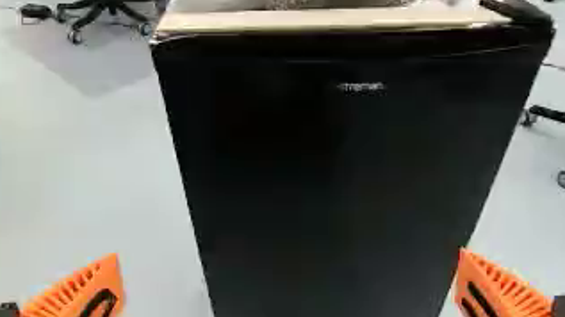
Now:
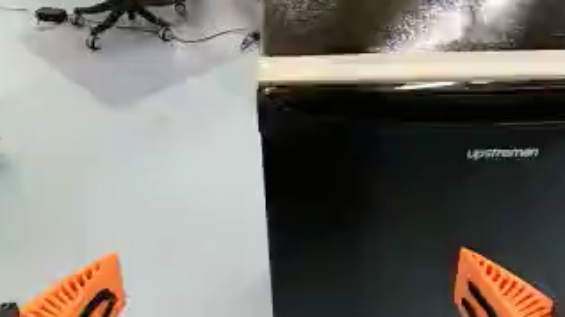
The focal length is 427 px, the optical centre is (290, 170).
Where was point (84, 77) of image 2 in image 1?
[65, 69]
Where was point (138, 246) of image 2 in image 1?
[108, 219]
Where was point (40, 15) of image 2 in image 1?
[24, 11]
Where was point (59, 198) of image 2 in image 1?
[37, 178]
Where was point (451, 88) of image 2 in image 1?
[312, 36]
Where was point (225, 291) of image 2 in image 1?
[187, 256]
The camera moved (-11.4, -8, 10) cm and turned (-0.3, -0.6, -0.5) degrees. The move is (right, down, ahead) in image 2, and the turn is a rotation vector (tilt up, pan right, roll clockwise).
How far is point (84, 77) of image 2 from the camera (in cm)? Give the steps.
In image 1: (65, 69)
Lens distortion: small
With the camera's turn undone = (65, 69) rotated by (0.3, 0.6, 0.5) degrees = (71, 65)
Parallax in x = 71 − 84 = -13 px
Pixels from centre = 71 − 290 = -219 px
Depth = (focal length × move right − pixels from centre × move ahead) ÷ parallax = (427 × (-11.4) − (-219) × 10) ÷ (-13) = (-4867.8 − (-2190)) ÷ (-13) = -2677.8 ÷ (-13) = 206.0 cm
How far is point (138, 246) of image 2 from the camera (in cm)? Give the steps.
In image 1: (108, 219)
Lens distortion: small
With the camera's turn undone = (108, 219) rotated by (0.3, 0.6, 0.5) degrees = (113, 215)
Parallax in y = 215 − 246 = -31 px
Pixels from centre = 215 − 170 = 45 px
Depth = (focal length × move down − pixels from centre × move ahead) ÷ parallax = (427 × (-8) − 45 × 10) ÷ (-31) = (-3416 − 450) ÷ (-31) = -3866 ÷ (-31) = 124.7 cm
